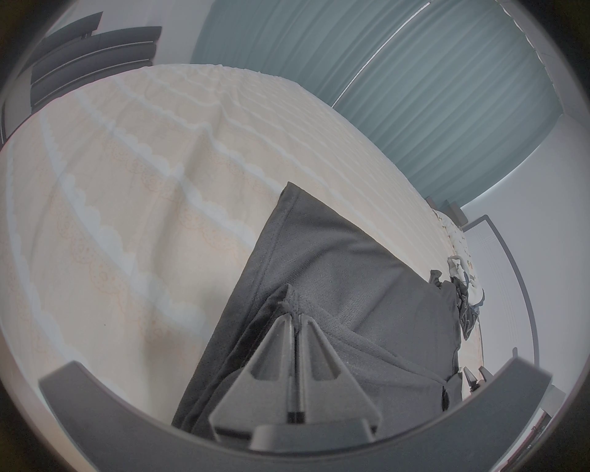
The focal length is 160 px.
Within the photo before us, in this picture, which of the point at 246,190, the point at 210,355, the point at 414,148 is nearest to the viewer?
the point at 210,355

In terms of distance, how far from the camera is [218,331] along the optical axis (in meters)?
0.085

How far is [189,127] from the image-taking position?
5.98 inches

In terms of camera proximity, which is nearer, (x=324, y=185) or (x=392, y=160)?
(x=324, y=185)

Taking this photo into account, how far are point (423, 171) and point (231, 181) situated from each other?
1778 mm

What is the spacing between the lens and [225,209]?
0.132 meters

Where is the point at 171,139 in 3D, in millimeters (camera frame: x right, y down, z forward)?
(-136, -107, 130)

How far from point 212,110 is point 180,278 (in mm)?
245

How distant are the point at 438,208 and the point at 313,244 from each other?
6.136ft

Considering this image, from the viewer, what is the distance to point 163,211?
9.5 centimetres

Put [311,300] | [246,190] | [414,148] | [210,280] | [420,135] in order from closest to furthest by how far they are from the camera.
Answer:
[210,280]
[311,300]
[246,190]
[420,135]
[414,148]

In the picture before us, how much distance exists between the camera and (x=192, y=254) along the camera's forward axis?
3.96 inches

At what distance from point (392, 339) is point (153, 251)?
0.803 ft

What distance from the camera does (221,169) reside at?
14.8 centimetres

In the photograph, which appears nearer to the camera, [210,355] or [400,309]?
[210,355]

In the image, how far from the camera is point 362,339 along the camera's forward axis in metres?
0.126

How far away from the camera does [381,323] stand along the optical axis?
15.2 centimetres

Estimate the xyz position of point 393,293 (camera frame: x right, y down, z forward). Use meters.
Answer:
(0.135, 0.077, 0.190)

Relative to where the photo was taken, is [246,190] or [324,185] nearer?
[246,190]

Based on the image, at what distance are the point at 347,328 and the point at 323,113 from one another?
2.519ft

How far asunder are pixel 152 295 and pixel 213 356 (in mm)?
52

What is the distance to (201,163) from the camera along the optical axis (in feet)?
0.447

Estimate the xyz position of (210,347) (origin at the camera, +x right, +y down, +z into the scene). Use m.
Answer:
(-0.051, 0.067, 0.078)
